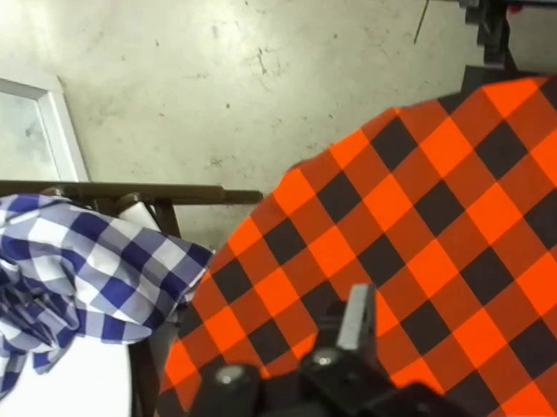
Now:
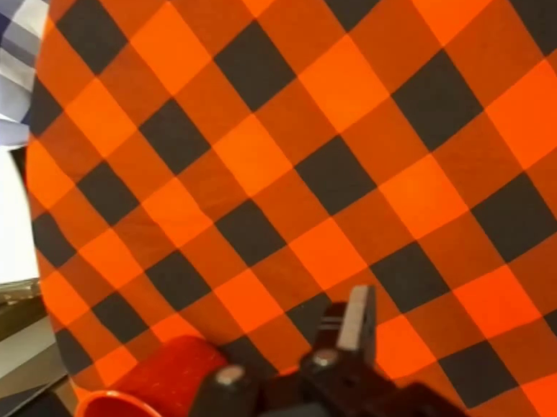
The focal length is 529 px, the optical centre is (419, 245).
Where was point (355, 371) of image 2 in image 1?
on the gripper
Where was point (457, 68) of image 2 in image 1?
[448, 312]
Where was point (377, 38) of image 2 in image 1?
[405, 295]
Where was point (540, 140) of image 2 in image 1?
[495, 352]
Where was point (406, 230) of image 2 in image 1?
hidden
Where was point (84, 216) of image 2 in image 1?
hidden
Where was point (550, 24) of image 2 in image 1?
[495, 291]
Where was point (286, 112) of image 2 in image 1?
hidden
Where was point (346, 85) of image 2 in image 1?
[386, 318]
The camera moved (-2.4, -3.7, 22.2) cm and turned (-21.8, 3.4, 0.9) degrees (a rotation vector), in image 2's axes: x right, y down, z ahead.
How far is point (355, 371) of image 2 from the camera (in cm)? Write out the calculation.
Same point in image 1: it moves with the camera, so can't triangulate
Depth ≈ 11.2 cm
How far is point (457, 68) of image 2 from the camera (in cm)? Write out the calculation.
Same point in image 1: (448, 312)
Lens distortion: small
Corrected for the turn = (448, 312) rotated by (21.8, -3.4, -0.9) degrees = (416, 107)
Shift in x = 416 − 457 = -41 px
Pixels from centre = 416 − 419 = -3 px
Depth = (focal length × move right − pixels from centre × move ahead) ÷ shift = (529 × (-2.4) − (-3) × 22.2) ÷ (-41) = (-1269.6 − (-66.6)) ÷ (-41) = -1203 ÷ (-41) = 29.3 cm
